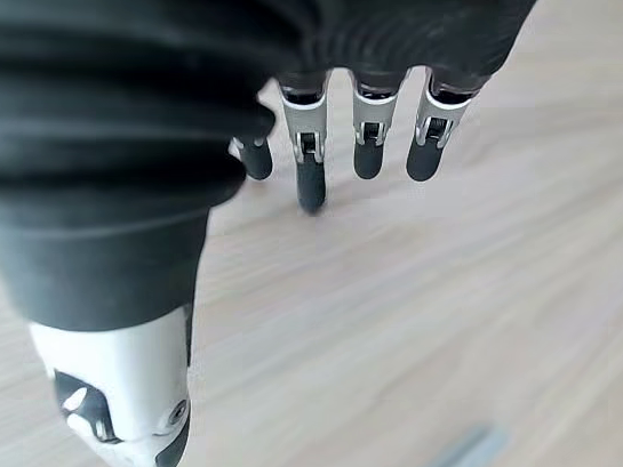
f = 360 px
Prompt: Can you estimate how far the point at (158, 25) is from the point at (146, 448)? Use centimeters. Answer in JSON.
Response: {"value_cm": 7.9}

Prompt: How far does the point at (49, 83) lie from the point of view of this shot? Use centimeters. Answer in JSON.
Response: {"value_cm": 3.9}

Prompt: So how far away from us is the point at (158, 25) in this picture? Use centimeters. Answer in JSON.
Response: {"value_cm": 4.1}

